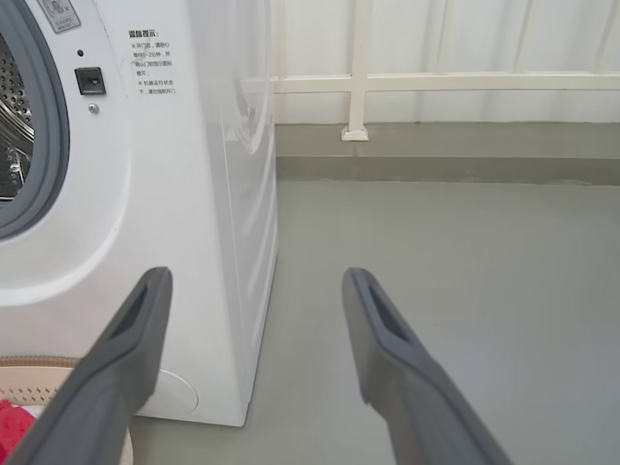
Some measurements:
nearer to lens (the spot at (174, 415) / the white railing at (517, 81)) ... The spot at (174, 415).
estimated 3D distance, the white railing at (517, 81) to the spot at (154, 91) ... 980 mm.
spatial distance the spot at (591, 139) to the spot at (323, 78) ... 654 mm.
